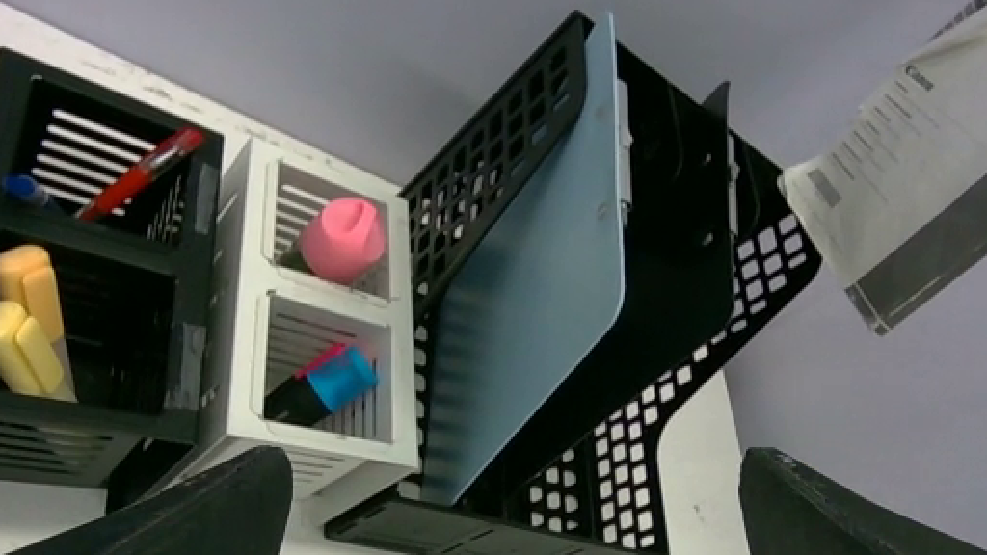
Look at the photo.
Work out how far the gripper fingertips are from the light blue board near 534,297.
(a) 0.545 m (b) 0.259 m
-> b
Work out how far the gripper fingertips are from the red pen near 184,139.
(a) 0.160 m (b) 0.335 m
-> b
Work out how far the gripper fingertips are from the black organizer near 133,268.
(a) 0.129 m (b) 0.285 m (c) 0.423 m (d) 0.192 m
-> b
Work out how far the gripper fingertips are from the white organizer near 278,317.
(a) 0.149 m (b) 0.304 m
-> b
